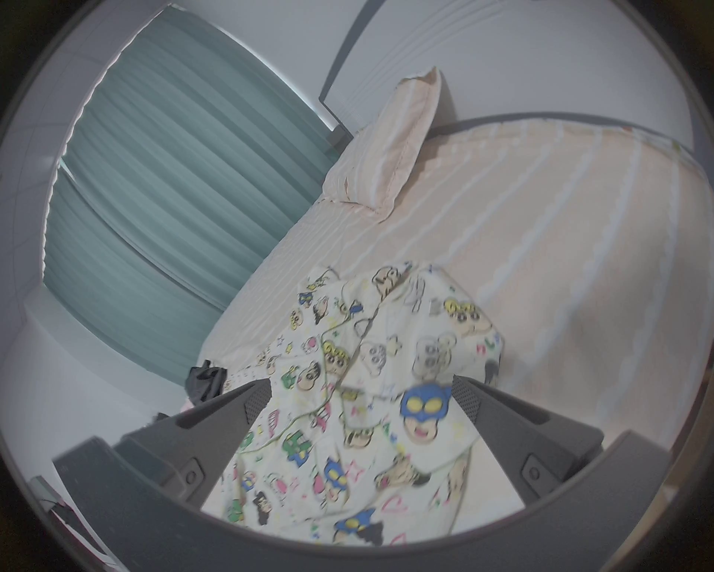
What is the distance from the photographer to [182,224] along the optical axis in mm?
1142

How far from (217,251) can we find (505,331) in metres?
1.779

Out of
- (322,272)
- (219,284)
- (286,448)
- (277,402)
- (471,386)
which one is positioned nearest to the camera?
(471,386)

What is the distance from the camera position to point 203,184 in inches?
42.58

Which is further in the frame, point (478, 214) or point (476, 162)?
point (476, 162)

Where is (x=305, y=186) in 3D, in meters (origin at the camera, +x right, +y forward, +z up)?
(-0.399, 1.393, 0.783)

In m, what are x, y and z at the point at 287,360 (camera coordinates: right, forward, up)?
(-0.130, 0.339, -0.140)

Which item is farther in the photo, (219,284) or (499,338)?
(219,284)

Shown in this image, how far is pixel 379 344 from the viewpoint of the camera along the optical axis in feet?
0.756

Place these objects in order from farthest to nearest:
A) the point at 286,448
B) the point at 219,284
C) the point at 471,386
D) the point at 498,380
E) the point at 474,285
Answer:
the point at 219,284, the point at 286,448, the point at 474,285, the point at 498,380, the point at 471,386

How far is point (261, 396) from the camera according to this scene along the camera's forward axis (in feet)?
0.270

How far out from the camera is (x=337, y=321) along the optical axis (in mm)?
276

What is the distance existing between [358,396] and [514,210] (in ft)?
1.003

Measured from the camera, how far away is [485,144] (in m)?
0.307

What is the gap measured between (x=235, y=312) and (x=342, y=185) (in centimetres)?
86.9

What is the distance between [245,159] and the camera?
1.122 m

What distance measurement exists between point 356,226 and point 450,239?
26.8cm

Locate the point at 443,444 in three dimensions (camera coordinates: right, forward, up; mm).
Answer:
(66, 112, -119)

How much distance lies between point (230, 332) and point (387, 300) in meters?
0.866

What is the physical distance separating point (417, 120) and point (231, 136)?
54.41 inches

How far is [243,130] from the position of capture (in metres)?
1.013

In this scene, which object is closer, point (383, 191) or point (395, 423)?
point (395, 423)

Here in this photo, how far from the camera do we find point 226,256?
4.570 feet
